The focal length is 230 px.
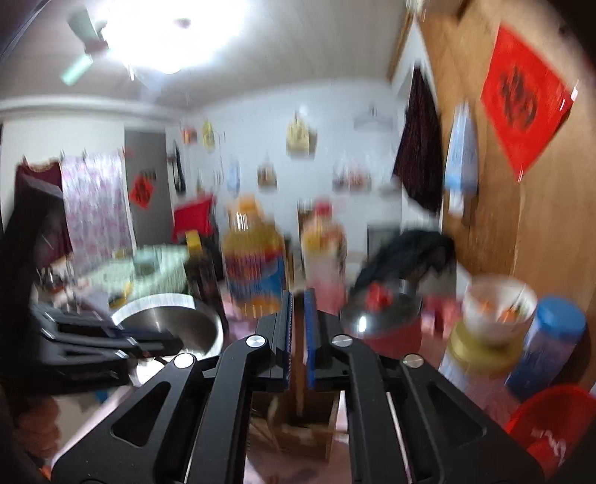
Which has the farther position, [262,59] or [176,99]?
[176,99]

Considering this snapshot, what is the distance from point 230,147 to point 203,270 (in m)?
2.49

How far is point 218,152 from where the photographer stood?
2.65 m

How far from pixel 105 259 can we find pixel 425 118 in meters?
2.95

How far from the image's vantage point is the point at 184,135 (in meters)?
2.65

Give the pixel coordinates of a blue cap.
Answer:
[560,316]

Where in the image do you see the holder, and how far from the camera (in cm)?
(298,421), 23.0 cm

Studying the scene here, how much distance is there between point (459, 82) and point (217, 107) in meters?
2.76

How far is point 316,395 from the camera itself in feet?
0.76

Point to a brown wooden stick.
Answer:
(298,357)

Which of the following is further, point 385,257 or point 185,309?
point 385,257

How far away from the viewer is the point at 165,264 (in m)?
1.68

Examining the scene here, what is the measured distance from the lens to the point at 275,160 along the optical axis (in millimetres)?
2502

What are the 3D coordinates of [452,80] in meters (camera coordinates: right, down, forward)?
(0.657, -0.672, 0.636)

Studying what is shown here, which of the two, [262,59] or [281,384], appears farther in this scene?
[262,59]

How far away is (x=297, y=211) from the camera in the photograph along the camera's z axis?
2.61 m

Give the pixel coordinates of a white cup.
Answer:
(495, 309)

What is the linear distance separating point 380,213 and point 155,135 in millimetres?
3053

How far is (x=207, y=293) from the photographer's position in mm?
508

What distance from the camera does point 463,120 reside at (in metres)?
0.59

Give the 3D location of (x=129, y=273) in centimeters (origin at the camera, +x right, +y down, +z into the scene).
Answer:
(-143.9, 30.0, 155.3)
